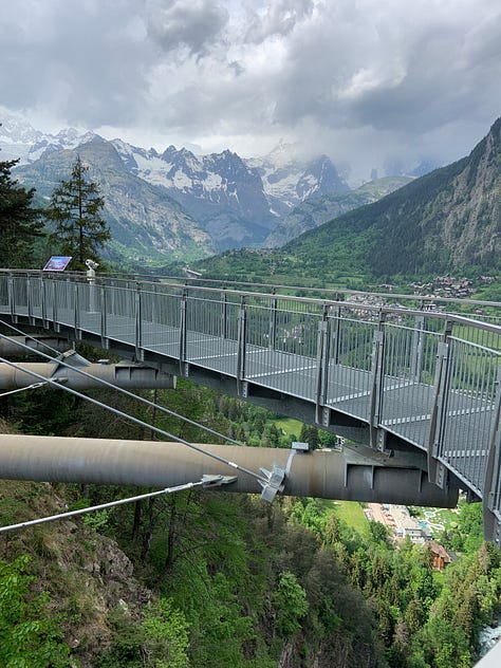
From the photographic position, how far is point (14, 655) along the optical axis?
695 centimetres

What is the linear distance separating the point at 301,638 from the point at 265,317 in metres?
32.1

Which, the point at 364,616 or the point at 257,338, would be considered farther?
the point at 364,616

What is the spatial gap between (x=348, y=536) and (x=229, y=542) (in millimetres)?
62513

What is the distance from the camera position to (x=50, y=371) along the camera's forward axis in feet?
37.9

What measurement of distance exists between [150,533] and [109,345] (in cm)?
963

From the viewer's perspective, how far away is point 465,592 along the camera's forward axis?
2486 inches

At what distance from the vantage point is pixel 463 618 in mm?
59406

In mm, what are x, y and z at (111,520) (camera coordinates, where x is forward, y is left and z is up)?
(17828, 5077, -6814)

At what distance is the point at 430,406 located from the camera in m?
6.27

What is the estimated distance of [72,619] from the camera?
32.0 feet

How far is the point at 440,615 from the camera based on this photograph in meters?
62.5

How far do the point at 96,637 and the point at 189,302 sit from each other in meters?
7.17

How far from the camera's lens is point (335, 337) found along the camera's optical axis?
24.5 ft

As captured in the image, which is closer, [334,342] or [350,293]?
[334,342]

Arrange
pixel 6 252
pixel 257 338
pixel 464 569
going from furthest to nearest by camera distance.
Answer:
pixel 464 569 → pixel 6 252 → pixel 257 338

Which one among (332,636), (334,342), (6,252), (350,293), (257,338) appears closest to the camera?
(334,342)

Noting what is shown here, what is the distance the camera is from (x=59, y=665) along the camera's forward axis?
8344 mm

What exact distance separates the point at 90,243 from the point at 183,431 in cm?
1450

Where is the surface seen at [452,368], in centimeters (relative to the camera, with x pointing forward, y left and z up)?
(525, -218, -37)

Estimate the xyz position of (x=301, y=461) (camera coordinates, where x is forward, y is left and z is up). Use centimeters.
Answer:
(669, -70, -175)

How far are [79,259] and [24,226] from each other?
10.6ft

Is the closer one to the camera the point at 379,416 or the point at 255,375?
the point at 379,416
